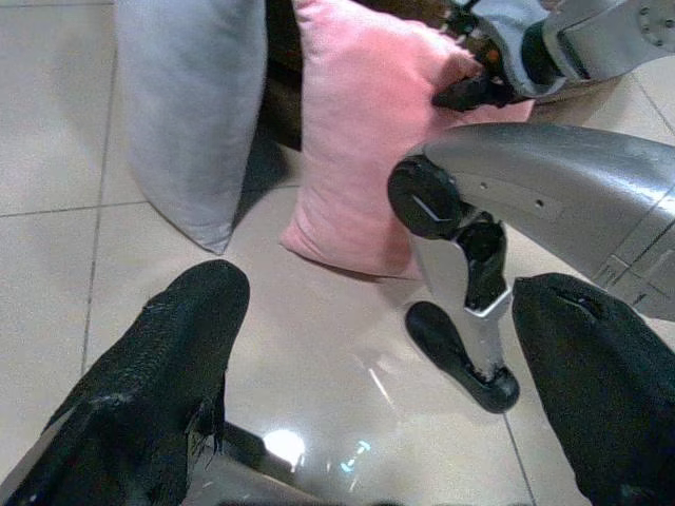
- When you look at this photo, can you tell me which of the two, the point at (390, 47) or the point at (131, 353), is positioned farther away from the camera that took it?
= point at (390, 47)
- Depth estimate for the point at (35, 225), please. Use m.
= 0.667
- So how much further back is the point at (353, 297) than the point at (216, 361), then, in m?
= 0.586
- When you look at this photo, can you tell me which of the two, the point at (593, 305) or the point at (353, 365), is positioned farther away from the camera that took it?
= point at (353, 365)
